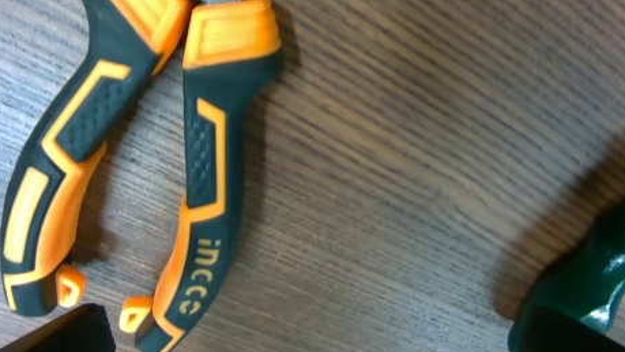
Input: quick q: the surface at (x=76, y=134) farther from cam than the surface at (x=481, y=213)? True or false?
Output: False
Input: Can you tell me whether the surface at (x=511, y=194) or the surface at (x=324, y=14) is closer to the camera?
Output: surface at (x=324, y=14)
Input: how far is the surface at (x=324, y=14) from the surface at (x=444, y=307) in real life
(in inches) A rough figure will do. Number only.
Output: 4
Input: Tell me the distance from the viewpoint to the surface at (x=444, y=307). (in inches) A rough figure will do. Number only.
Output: 6
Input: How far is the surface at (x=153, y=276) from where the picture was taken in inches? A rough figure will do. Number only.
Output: 5
